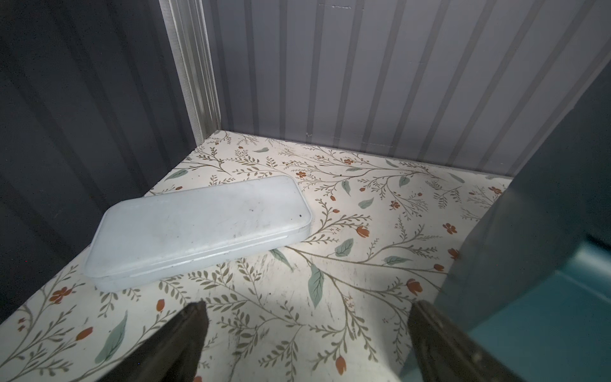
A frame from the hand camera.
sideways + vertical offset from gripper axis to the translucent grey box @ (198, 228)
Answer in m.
Left by 0.10 metres; down by 0.04 metres
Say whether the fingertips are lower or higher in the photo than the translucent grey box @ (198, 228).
Lower
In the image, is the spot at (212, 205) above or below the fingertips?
Above
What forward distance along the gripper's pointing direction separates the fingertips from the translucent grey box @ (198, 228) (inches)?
4 inches
